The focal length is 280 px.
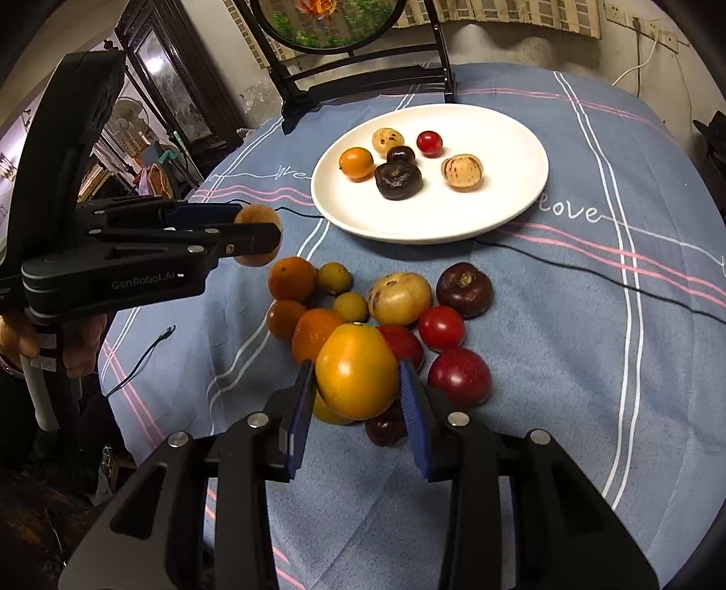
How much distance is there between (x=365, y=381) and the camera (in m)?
0.100

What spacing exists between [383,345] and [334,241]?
0.610ft

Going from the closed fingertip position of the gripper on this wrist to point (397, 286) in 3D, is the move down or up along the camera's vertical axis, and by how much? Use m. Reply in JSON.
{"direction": "up", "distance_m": 0.043}

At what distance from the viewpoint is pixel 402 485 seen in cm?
14.3

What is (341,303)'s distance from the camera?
8.28 inches

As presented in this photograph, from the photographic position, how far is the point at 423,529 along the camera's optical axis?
0.402 feet

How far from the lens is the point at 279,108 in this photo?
1.203 metres

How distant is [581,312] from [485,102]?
1.202 ft

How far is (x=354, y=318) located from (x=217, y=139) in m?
1.685

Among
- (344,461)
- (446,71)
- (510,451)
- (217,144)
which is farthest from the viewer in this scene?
(217,144)

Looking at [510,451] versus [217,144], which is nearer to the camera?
[510,451]

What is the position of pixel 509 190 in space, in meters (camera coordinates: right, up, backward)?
(0.142, 0.100, -0.224)

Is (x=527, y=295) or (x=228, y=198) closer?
(x=527, y=295)

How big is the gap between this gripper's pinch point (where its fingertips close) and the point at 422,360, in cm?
5.5

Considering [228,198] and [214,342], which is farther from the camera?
[228,198]

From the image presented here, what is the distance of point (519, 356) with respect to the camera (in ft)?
0.525

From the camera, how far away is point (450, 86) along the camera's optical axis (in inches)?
13.61

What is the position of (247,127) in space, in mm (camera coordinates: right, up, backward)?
(-645, 968, -1298)

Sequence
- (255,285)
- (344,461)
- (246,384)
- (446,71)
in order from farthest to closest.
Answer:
1. (446,71)
2. (255,285)
3. (246,384)
4. (344,461)

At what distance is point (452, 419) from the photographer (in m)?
0.072

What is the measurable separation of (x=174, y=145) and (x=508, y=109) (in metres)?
2.085

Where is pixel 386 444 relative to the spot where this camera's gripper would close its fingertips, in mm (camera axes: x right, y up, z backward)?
(16, -54, -24)

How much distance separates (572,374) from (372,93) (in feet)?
1.925

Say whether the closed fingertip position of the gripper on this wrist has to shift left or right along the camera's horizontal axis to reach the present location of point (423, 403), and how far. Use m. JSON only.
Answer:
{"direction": "right", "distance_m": 0.019}

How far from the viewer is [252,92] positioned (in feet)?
3.690

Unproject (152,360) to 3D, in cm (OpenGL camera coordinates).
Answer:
(-26.5, -8.3, -28.0)

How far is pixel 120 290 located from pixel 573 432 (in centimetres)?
24.0
